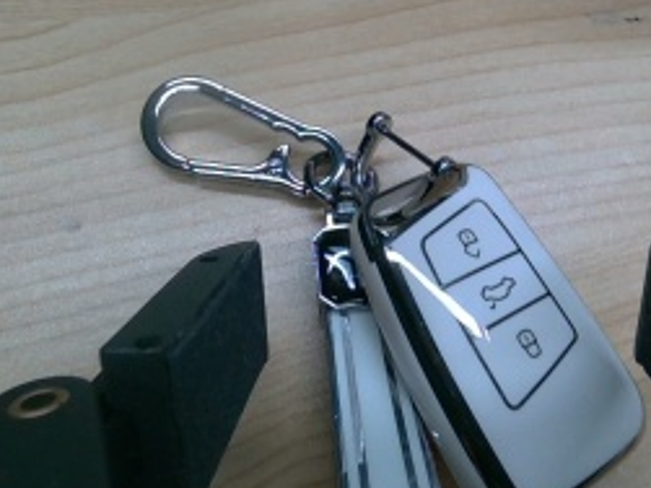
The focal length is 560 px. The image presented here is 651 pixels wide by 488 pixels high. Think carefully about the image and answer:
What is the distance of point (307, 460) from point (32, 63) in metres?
0.11

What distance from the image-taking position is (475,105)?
0.14 meters

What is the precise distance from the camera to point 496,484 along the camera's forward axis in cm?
8.9

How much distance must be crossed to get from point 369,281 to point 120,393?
0.05 metres

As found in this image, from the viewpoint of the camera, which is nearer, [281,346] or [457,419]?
[457,419]

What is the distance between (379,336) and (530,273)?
3.2cm

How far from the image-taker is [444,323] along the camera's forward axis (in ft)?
0.32

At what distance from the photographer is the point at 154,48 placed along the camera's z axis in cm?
14.7

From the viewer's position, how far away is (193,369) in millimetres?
72

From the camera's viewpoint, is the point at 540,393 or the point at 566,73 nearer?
the point at 540,393

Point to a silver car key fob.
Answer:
(499, 351)

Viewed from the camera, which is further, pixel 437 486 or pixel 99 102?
pixel 99 102

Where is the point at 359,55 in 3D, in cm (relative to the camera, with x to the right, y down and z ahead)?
(0.9, -4.9, 14.8)

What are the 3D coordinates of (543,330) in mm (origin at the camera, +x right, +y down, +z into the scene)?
(40, 16, 99)

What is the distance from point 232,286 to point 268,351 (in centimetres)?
3.7

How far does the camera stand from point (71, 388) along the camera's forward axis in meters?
0.07

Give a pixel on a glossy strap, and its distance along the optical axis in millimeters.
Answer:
[382,452], 95 millimeters

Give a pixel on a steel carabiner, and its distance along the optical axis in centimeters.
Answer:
(226, 136), 13.7 centimeters

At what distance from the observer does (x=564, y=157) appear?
0.452 ft

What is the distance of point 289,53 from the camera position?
0.484 feet
